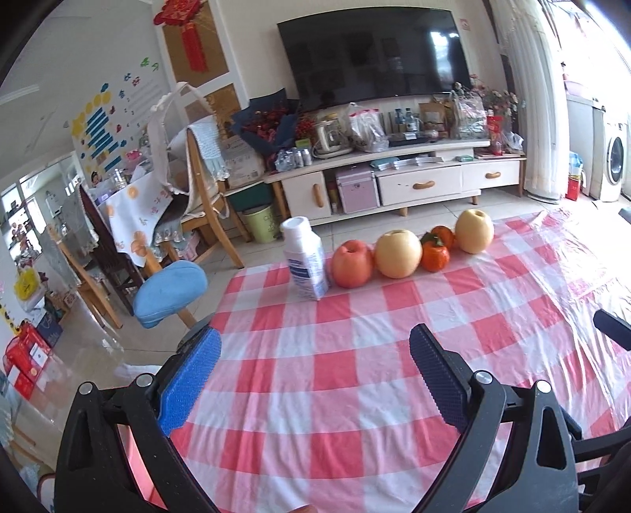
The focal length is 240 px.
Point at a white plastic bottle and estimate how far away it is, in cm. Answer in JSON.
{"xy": [305, 263], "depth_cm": 36.2}
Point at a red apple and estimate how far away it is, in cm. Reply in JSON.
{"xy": [351, 263], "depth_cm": 37.6}
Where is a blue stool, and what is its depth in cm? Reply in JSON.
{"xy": [170, 292], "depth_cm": 62.2}
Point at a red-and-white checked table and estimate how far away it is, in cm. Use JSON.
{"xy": [355, 355], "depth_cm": 29.8}
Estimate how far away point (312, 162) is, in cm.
130.5
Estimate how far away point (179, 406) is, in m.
0.07
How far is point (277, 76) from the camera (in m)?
1.23
